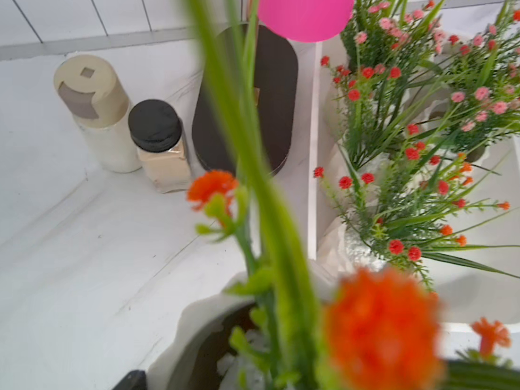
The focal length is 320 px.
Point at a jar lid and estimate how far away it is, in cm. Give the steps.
Location: (154, 122)
Endpoints: (132, 139), (175, 112)
Size in the image = √((175 − 132)² + (139 − 112)²) = 51 px
Actual size ≈ 4.2 cm
Distance = focal length × actual size / size in the image = 320 × 4.2 / 51 = 26.4 cm
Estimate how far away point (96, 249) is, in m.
0.33
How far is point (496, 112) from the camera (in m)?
0.28
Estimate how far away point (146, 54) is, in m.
0.41
